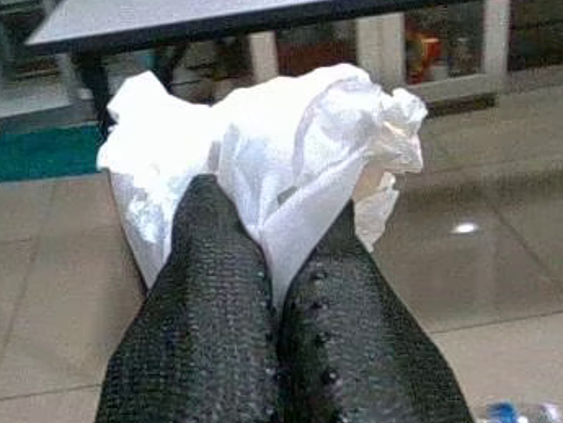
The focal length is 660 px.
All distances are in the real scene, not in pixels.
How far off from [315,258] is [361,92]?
0.084 ft

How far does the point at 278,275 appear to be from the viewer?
0.246 feet

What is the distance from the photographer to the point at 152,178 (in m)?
0.107

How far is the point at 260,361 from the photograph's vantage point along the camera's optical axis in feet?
0.201

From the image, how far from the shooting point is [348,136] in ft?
0.273

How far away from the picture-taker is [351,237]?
3.12 inches

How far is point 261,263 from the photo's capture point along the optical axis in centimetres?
7.3

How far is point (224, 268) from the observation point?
6.9 cm

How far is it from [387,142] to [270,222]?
0.020 meters

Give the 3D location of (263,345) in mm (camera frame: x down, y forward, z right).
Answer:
(12, 63, -2)

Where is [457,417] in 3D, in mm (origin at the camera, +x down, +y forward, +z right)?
(18, 64, 16)

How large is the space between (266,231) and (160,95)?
0.223 feet

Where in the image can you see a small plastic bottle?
[508, 417]

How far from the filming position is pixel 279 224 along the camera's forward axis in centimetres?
7.8

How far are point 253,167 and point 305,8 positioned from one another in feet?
2.246
